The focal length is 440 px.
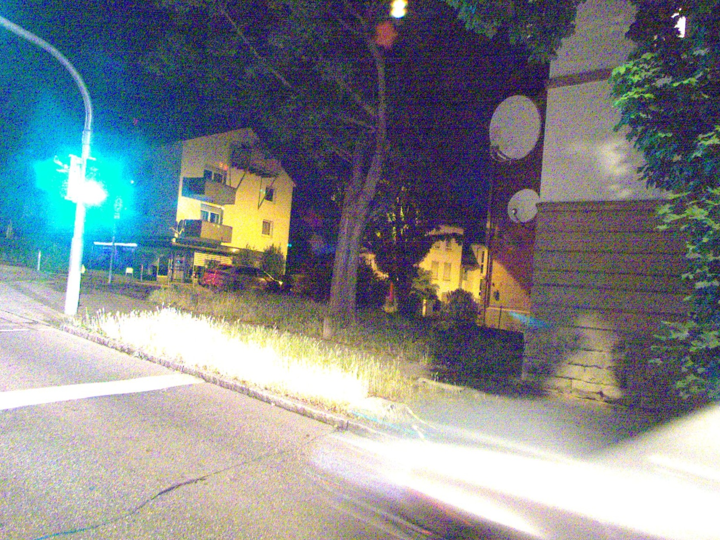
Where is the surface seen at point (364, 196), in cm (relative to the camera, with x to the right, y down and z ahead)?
(12, -184, 1169)

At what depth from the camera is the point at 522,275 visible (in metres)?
20.1

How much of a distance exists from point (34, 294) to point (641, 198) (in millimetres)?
14092

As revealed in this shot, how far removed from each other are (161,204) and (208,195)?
11.3ft

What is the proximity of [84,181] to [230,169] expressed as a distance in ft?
80.7

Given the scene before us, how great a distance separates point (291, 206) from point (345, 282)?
27873 mm

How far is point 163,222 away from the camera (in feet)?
99.9

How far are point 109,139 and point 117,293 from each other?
27724 mm

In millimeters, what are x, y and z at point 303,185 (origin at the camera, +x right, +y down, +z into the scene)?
(-4902, -7028, 38864)

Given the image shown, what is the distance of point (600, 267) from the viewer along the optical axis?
6694 millimetres

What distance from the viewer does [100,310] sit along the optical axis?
10583 mm

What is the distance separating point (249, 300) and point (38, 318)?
232 inches

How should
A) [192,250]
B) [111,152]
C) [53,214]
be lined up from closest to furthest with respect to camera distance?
[192,250], [111,152], [53,214]

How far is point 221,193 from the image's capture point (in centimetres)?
3107

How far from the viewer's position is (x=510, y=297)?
20650mm

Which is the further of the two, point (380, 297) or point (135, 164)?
point (135, 164)

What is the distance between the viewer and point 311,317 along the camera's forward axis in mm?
11814

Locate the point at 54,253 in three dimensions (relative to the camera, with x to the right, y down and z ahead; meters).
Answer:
(-17.25, -0.90, 25.73)

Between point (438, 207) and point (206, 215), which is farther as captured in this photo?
point (206, 215)

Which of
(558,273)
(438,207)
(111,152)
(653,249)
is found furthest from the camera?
(111,152)

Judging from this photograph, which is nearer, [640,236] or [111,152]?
[640,236]

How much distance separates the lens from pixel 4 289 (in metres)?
12.4

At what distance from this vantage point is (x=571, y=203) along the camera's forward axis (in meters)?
6.97
